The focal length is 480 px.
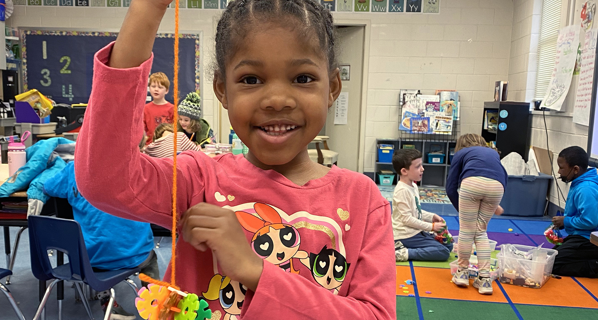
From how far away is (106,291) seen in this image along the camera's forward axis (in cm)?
251

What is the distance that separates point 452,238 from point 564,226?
34.1 inches

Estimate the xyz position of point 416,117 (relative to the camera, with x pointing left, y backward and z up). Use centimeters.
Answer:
(-173, -705, 63)

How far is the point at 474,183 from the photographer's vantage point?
325 centimetres

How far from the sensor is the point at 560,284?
3.33 metres

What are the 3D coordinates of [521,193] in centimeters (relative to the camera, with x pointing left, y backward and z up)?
(-247, -531, -37)

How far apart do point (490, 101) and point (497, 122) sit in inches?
34.7

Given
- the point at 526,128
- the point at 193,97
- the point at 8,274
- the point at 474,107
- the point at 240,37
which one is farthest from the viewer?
the point at 474,107

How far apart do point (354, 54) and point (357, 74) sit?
318mm

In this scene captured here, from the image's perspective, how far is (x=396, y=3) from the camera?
277 inches

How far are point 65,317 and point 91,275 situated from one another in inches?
26.6

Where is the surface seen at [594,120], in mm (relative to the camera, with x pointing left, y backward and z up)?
(-2484, -4012, 333)

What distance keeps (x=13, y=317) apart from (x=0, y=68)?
5.18m

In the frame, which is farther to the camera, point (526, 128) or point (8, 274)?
point (526, 128)

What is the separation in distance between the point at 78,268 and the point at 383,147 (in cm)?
551

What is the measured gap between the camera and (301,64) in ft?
2.35

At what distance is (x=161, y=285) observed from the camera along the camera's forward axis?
0.63 meters

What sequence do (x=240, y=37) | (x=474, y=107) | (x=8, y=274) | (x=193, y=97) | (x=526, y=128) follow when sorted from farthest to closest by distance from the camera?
(x=474, y=107) > (x=526, y=128) > (x=193, y=97) > (x=8, y=274) > (x=240, y=37)

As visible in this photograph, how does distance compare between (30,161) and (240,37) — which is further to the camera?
(30,161)

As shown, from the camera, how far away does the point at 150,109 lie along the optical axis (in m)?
4.61

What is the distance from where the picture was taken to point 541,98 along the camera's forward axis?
19.1 feet

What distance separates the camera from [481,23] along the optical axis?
6971 mm

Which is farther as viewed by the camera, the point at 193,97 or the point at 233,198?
the point at 193,97
